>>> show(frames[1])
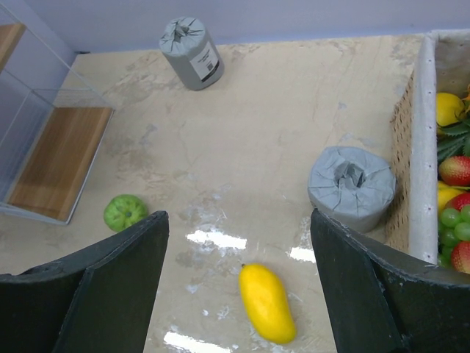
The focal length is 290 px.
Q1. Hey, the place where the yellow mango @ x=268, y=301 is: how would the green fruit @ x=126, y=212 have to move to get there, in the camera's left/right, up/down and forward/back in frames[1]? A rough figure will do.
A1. right: 25 cm; down: 11 cm; back: 11 cm

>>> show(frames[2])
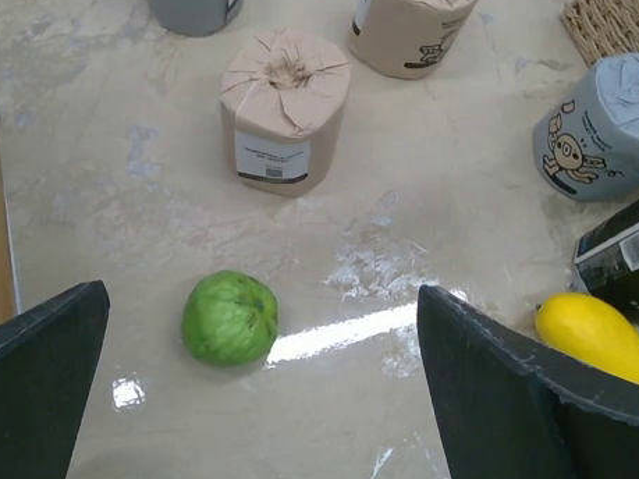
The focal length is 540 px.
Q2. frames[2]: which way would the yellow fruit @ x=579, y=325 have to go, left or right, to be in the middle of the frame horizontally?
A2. left

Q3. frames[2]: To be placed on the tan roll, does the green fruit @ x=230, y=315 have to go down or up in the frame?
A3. up

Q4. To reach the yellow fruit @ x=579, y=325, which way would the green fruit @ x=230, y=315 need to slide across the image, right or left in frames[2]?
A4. right

